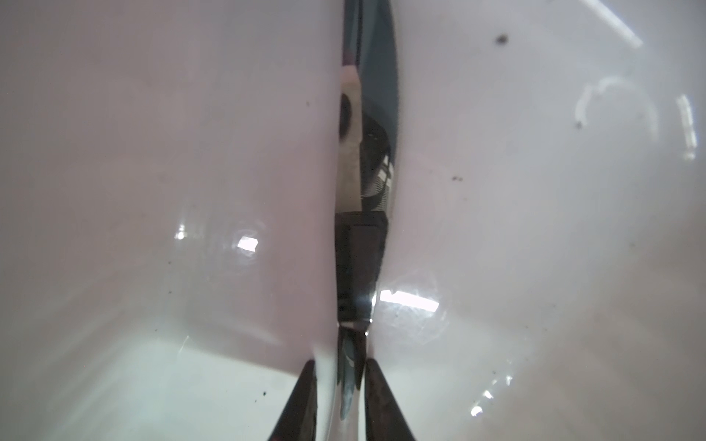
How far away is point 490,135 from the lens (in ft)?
0.210

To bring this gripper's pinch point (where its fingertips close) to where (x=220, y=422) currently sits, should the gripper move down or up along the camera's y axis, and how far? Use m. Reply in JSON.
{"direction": "down", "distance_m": 0.026}

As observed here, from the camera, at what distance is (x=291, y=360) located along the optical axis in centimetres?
9.3

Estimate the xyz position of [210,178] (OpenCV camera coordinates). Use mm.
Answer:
(-35, -13, 66)

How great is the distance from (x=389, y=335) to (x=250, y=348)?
5.1cm

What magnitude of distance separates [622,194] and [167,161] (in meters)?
0.127

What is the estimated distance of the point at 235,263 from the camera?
0.077 m

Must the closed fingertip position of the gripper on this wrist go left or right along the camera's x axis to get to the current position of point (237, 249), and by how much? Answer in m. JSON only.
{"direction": "left", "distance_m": 0.031}

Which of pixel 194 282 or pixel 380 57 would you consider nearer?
pixel 380 57

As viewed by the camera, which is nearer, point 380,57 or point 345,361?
point 380,57

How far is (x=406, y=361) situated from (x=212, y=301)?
0.074 metres

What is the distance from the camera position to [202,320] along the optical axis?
3.34 inches

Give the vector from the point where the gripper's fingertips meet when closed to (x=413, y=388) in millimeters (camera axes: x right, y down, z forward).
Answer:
(30, 10, 7)

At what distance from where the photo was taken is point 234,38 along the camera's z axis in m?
0.055

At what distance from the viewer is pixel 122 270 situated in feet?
0.246

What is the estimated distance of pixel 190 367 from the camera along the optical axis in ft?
0.306

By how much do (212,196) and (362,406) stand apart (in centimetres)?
8.9

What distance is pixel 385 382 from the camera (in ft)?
0.265

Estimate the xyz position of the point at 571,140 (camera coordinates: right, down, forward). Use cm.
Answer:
(6.0, -2.2, 6.5)

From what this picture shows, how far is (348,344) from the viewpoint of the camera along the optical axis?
0.087 meters

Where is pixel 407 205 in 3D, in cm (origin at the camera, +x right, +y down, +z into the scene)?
(1.9, -0.7, 7.1)

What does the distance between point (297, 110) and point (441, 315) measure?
78 mm

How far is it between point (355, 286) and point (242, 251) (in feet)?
0.119

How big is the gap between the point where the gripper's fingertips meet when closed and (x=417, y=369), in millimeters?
31
